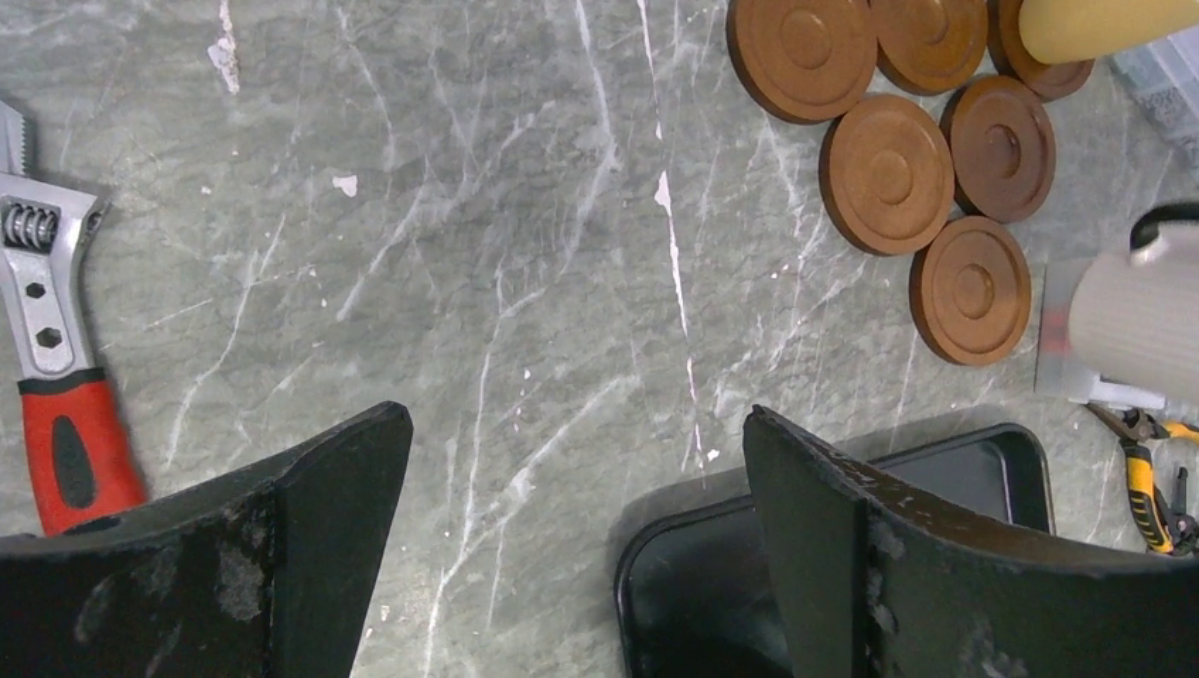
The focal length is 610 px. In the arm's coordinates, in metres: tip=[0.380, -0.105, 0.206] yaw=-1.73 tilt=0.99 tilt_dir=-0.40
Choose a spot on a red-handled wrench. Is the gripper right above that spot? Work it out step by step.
Red-handled wrench: at (85, 476)
Spot straight below the gripper: (465, 393)
Gap right in the image ≈ -0.164 m
Gap up in the image ≈ -0.037 m
Image right, in the arm's axes = (cos(yaw), sin(yaw)) = (cos(-1.73), sin(-1.73)) = (-0.159, -0.987)
Image up, in the arm's axes = (-sin(yaw), cos(yaw)) = (0.987, -0.159)
Move = gap right × image right + gap up × image up = -0.164 × (-0.159, -0.987) + (-0.037) × (0.987, -0.159) = (-0.010, 0.168) m
Goal = tip + move = (0.380, -0.105) + (-0.010, 0.168) = (0.370, 0.063) m
Distance to move = √((-0.010)² + 0.168²) = 0.168 m
Lined up (within 0.02 m)? 0.168 ≥ 0.02, so no
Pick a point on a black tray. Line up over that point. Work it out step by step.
Black tray: at (697, 610)
Spot straight below the gripper: (465, 393)
Gap right in the image ≈ 0.145 m
Gap up in the image ≈ -0.134 m
Image right, in the arm's axes = (cos(yaw), sin(yaw)) = (cos(-1.73), sin(-1.73)) = (-0.159, -0.987)
Image up, in the arm's axes = (-sin(yaw), cos(yaw)) = (0.987, -0.159)
Move = gap right × image right + gap up × image up = 0.145 × (-0.159, -0.987) + (-0.134) × (0.987, -0.159) = (-0.155, -0.122) m
Goal = tip + move = (0.380, -0.105) + (-0.155, -0.122) = (0.225, -0.227) m
Distance to move = √((-0.155)² + (-0.122)²) = 0.197 m
Lined up already (within 0.02 m)? 0.197 ≥ 0.02, so no
